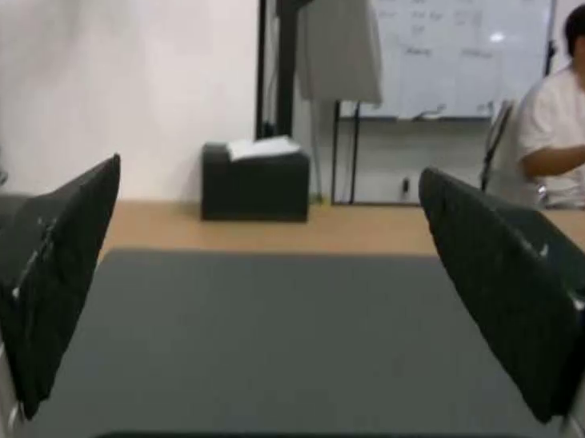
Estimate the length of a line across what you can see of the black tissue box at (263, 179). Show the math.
Real size ≈ 20.4 cm
Edges: (201, 178), (310, 180)
Size in the image = √((310 - 201)² + (180 - 178)²) = 109 px
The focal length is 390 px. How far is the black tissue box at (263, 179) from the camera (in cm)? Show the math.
Depth = focal length · real size / size in the image = 390 · 20.4 / 109 = 73.0 cm
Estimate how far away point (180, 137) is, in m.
0.830
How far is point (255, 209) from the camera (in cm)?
73.2
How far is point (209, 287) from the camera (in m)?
0.494
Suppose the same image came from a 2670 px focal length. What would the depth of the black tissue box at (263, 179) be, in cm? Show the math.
Depth = focal length · real size / size in the image = 2670 · 20.4 / 109 = 499.7 cm
